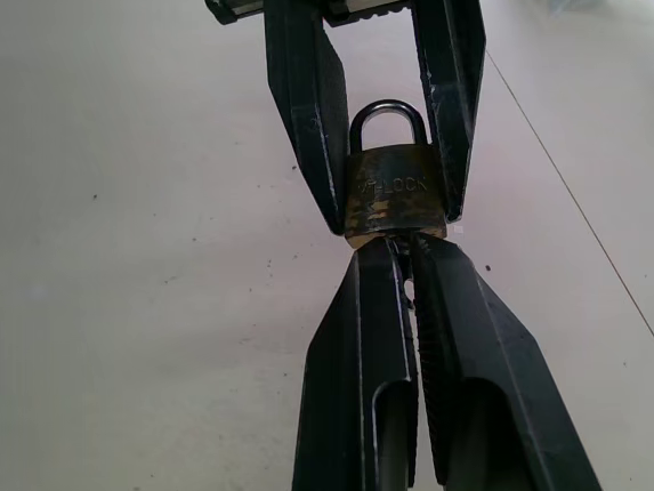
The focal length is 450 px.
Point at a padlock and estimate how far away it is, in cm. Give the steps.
Pixel: (394, 193)
Edges: (347, 177), (436, 165)
Apparent span = sqrt((436 - 347)^2 + (177 - 165)^2) = 90 px
True span: about 2.0 cm
Depth = focal length * true span / apparent span = 450 * 2.0 / 90 = 10.0 cm
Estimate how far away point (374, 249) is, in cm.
8.6
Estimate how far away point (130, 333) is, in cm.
17.5
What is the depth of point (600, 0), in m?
0.440
